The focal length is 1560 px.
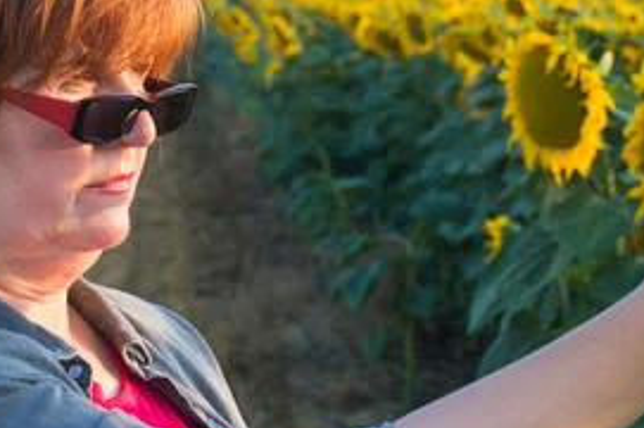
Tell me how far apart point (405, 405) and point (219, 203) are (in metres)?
4.43

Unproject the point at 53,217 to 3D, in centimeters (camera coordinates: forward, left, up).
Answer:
(138, 24, 0)

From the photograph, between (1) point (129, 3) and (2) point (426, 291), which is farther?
(2) point (426, 291)

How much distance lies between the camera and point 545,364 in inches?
41.5

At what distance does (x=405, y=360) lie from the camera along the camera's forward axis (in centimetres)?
575

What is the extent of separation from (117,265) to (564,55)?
472cm

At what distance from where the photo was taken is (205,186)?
10256mm

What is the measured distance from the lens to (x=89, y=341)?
5.27ft

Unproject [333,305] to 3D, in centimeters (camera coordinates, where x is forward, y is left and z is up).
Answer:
(668, -5, -39)

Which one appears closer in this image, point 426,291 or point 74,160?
point 74,160

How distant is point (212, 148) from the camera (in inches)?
486

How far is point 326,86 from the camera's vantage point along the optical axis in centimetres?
738

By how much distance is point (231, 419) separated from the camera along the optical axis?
175 cm

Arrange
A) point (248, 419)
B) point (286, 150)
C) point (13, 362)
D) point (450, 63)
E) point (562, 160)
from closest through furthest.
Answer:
point (13, 362)
point (562, 160)
point (248, 419)
point (450, 63)
point (286, 150)

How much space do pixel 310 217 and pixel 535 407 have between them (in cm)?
580

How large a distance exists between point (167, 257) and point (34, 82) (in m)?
6.55

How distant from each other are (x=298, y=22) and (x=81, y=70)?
8.23 m

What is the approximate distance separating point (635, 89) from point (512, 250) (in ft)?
1.73

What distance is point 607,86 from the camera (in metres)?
3.21

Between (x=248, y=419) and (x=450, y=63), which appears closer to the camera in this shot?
(x=248, y=419)

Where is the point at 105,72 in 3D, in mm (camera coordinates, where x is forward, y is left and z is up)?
(1377, 192, 125)

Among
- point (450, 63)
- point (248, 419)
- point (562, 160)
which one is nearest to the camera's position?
point (562, 160)

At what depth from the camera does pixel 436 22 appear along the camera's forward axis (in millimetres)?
6346
